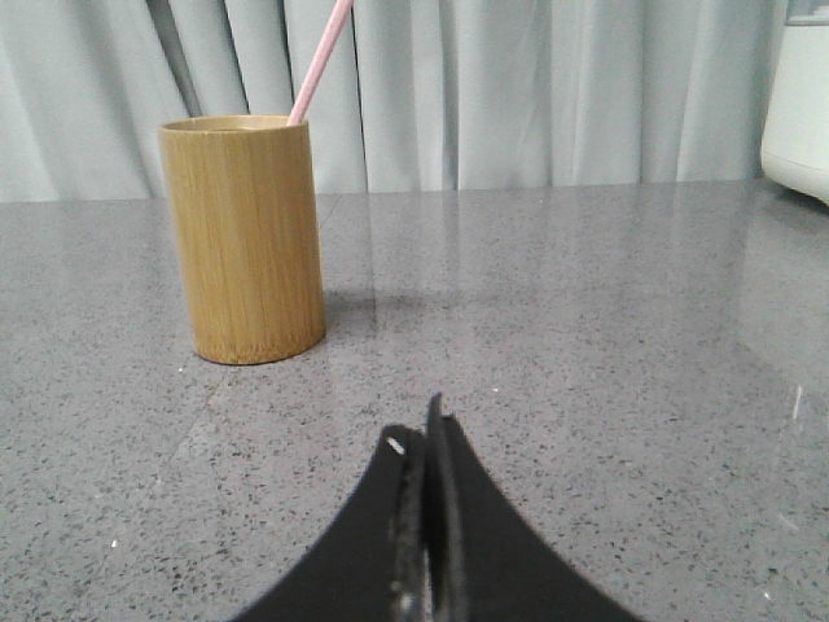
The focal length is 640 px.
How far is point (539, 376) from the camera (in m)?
0.34
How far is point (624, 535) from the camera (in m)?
0.23
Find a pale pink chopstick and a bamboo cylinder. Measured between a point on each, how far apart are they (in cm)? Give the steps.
Pale pink chopstick: at (319, 58), depth ≈ 34.2 cm
Bamboo cylinder: at (245, 240), depth ≈ 34.0 cm
Gap across the image ≈ 10.4 cm
Depth gap = 34.2 - 34.0 = 0.2 cm
Straight-line distance = sqrt(gap across the image^2 + depth gap^2) = sqrt(10.4^2 + 0.2^2) = 10.4 cm
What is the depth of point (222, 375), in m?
0.36
